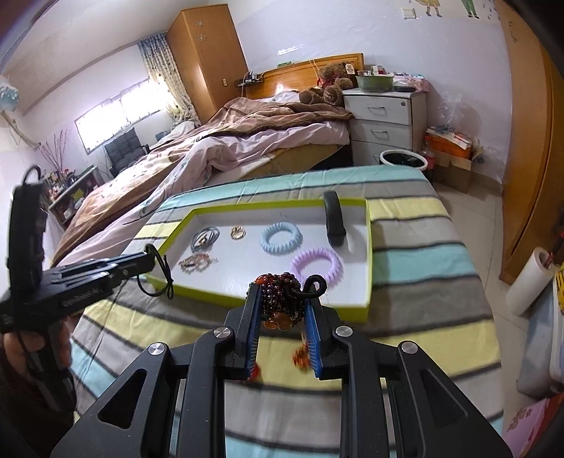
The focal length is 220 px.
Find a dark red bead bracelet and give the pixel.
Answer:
[282, 299]

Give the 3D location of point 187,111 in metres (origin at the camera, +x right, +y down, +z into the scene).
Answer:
(-1.204, -1.631, 2.295)

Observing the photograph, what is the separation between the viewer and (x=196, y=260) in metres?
0.291

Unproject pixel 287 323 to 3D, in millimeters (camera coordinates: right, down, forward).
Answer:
(4, 47, 112)

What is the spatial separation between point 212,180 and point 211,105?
1761 mm

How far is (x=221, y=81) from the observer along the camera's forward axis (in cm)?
186.8

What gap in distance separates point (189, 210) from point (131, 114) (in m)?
2.791

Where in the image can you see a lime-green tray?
(367, 247)

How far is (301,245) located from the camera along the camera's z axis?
26.7 centimetres

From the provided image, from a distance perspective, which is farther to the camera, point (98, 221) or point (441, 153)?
point (441, 153)

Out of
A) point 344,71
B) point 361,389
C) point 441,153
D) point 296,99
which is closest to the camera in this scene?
point 361,389

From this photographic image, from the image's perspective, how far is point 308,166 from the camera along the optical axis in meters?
1.077

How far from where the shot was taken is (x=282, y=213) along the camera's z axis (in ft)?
1.012

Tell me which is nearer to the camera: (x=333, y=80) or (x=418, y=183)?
(x=418, y=183)

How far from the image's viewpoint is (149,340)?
20.7 cm

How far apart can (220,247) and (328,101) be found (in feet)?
3.822

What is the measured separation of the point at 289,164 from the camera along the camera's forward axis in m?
0.989

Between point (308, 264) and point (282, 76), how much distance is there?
2.061m

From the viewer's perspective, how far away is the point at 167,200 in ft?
1.642
